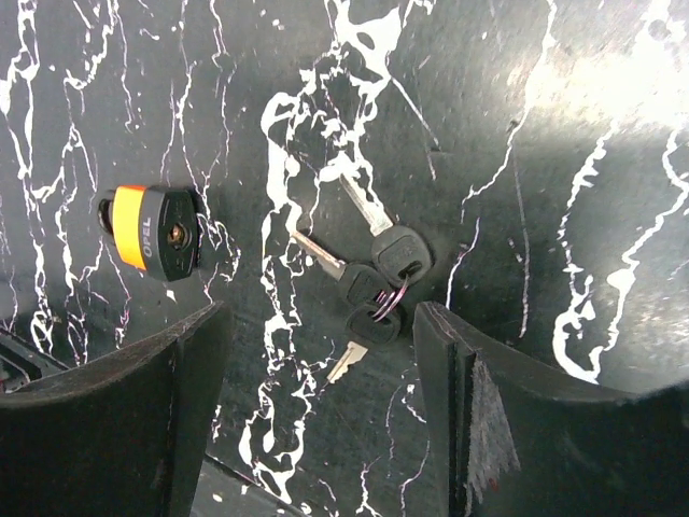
To slide the black-headed key at column 401, row 252 away from the padlock, which way do I push it, left or right, from the camera's view?
right

A hand sweeping in sideways from the left side of the frame would come level with which one first, the black-headed key at column 401, row 252 or the padlock?
the padlock

